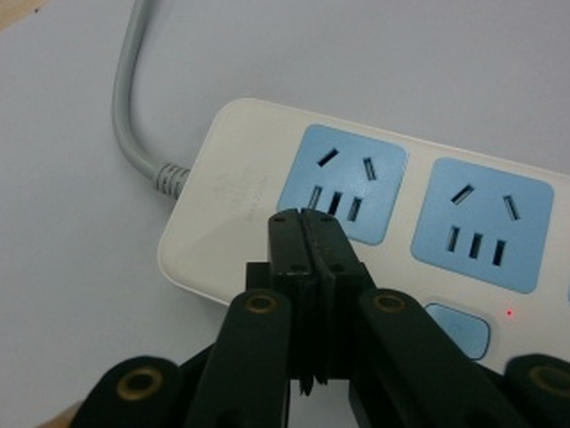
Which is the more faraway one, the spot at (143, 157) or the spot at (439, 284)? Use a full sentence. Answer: Of the two, the spot at (143, 157) and the spot at (439, 284), the farther is the spot at (143, 157).
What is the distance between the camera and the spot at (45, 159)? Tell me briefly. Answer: The spot at (45, 159) is at a depth of 17.7 cm.
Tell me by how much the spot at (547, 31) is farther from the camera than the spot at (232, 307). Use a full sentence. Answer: From the viewpoint, the spot at (547, 31) is farther than the spot at (232, 307) by approximately 9.7 cm.
